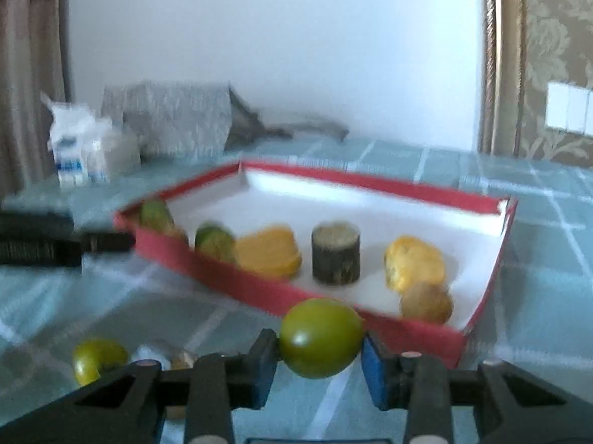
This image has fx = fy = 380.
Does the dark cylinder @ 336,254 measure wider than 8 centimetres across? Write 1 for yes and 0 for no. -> 0
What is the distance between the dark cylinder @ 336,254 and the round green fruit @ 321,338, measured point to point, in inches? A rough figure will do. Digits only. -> 5
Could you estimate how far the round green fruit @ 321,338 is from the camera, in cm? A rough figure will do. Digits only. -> 13
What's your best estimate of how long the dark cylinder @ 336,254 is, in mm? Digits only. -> 46
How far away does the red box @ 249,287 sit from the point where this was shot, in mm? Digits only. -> 236
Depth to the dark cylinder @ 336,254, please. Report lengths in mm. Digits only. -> 252
